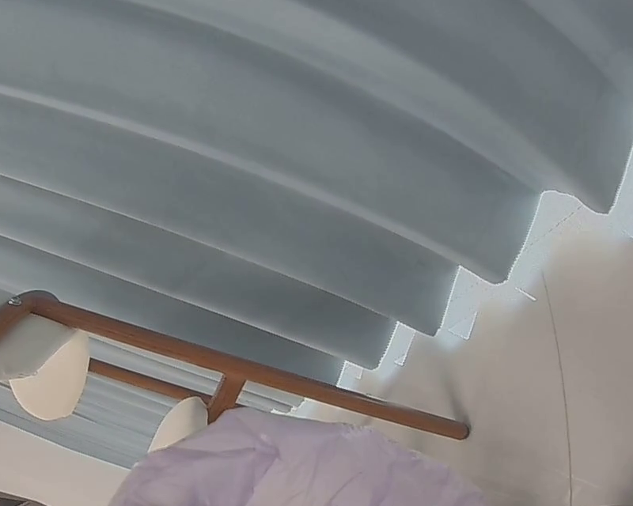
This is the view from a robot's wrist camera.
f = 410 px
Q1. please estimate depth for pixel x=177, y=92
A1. I'd say 0.485 m.

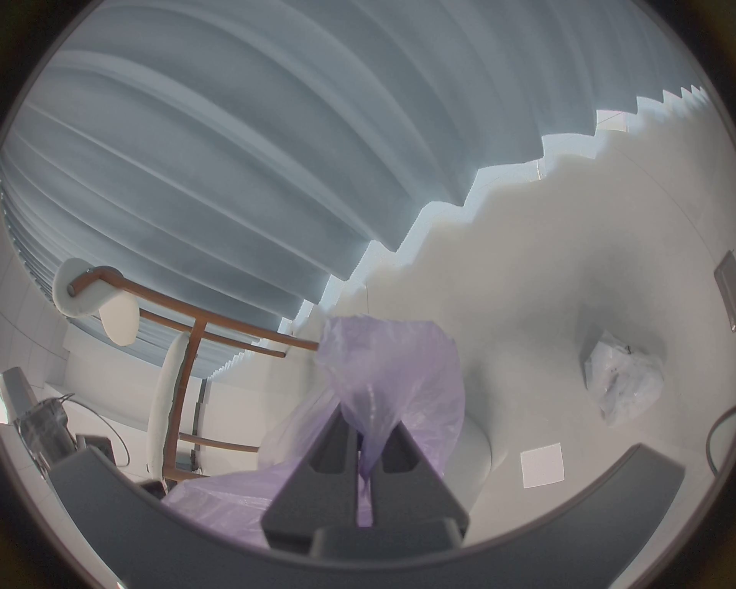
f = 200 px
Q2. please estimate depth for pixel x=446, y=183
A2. I'd say 0.400 m.

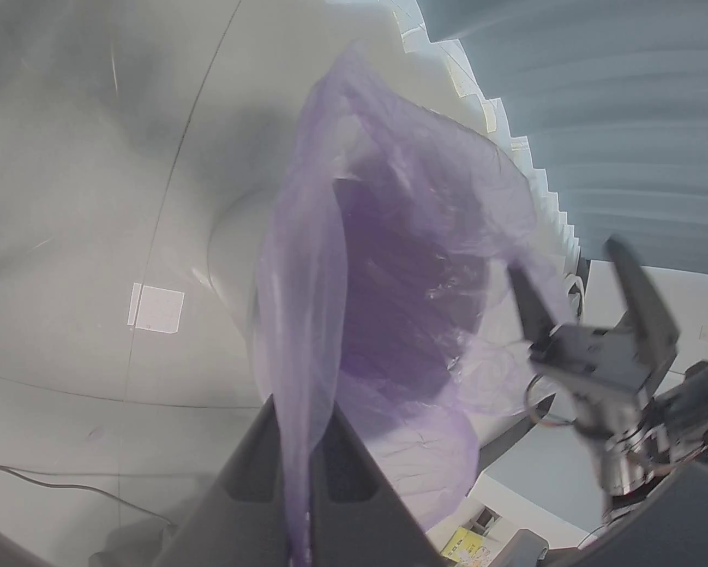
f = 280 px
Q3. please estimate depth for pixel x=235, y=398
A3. I'd say 0.389 m.

